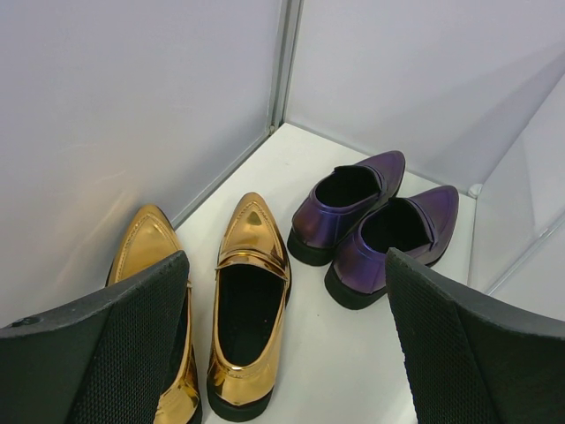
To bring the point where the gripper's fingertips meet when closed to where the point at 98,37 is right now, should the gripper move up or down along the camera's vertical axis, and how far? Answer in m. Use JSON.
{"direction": "up", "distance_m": 0.181}

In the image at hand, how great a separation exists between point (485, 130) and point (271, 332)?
52.4 cm

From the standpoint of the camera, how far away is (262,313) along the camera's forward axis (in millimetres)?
355

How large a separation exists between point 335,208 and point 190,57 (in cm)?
26.8

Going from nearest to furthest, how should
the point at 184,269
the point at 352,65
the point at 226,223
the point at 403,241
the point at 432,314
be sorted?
the point at 432,314, the point at 184,269, the point at 403,241, the point at 226,223, the point at 352,65

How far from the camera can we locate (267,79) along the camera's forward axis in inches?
26.23

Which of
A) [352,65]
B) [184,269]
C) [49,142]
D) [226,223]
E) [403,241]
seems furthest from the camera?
[352,65]

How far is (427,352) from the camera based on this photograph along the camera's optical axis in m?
0.102

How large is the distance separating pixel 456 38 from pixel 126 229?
1.879 feet

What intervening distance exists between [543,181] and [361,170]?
222mm

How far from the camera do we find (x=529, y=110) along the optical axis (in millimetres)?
557

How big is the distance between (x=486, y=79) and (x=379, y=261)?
384 mm

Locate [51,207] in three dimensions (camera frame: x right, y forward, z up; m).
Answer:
(-0.236, 0.344, 0.007)

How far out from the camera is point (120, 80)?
35.7 centimetres

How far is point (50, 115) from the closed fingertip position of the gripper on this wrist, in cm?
28.1

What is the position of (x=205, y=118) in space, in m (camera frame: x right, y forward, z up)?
(-0.125, 0.528, 0.146)

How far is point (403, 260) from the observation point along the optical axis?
127mm

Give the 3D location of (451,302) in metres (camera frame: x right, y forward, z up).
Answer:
(0.042, 0.088, -0.023)

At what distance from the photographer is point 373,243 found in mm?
450

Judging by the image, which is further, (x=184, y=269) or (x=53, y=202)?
(x=53, y=202)

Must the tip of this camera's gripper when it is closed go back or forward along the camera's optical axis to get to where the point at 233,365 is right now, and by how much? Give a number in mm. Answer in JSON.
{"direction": "forward", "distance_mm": 143}

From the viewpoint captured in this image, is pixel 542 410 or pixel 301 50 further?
pixel 301 50

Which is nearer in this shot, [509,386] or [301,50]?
[509,386]

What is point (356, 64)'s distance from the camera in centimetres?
63.1

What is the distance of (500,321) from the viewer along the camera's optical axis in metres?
0.072

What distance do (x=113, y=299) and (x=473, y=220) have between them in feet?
2.119

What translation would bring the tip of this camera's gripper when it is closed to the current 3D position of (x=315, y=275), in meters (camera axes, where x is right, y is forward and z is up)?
(0.042, 0.334, -0.066)
